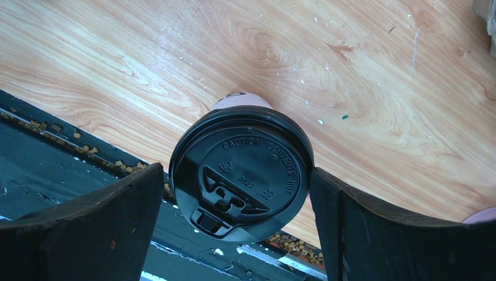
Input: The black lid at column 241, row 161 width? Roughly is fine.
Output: about 8 cm
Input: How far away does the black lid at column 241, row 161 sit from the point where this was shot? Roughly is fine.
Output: about 13 cm
